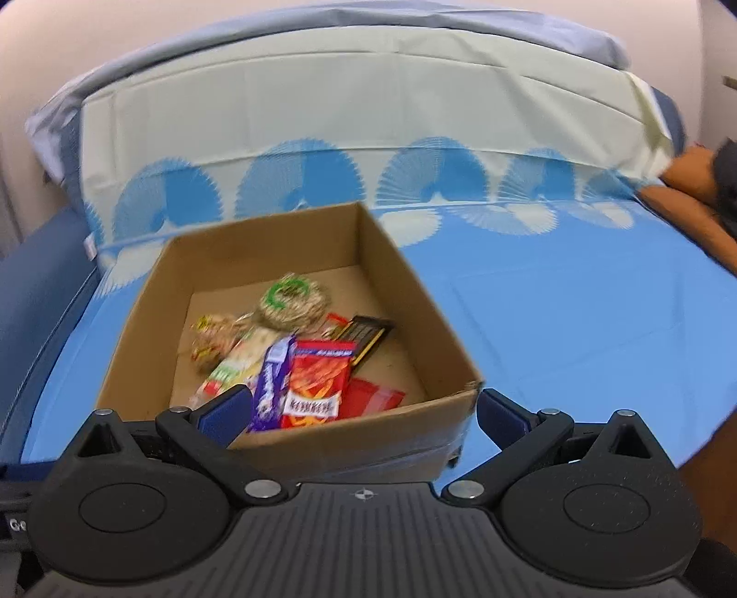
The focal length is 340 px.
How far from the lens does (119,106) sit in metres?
0.500

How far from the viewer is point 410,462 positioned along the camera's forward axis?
0.754 ft

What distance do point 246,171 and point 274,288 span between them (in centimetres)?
34.5

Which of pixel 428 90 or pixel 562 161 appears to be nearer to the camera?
pixel 428 90

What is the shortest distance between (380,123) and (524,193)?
0.400 metres

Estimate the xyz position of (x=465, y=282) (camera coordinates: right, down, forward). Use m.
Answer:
(0.150, -0.040, 0.505)

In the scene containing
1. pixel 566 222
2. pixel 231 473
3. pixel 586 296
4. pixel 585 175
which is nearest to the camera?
pixel 231 473

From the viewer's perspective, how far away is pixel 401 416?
195 mm

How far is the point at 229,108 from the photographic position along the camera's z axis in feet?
1.864

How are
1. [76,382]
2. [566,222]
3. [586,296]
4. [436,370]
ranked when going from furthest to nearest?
[566,222], [586,296], [76,382], [436,370]

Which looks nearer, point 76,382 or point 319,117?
point 76,382

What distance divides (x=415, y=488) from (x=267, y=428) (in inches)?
8.71

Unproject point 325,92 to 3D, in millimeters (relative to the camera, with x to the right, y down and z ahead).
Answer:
(-81, -440, 594)

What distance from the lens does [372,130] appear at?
2.123 ft

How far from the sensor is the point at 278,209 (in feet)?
2.224

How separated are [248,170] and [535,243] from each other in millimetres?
588

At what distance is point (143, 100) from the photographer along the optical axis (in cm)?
51.1

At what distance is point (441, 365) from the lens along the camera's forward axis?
0.855 feet

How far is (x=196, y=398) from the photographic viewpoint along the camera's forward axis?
0.295 meters

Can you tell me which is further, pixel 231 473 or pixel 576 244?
pixel 576 244

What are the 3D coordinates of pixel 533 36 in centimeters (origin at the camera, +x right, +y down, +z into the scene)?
(43.5, -70.8, 59.8)

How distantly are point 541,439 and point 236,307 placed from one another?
1.442 ft

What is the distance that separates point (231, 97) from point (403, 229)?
1.474 feet
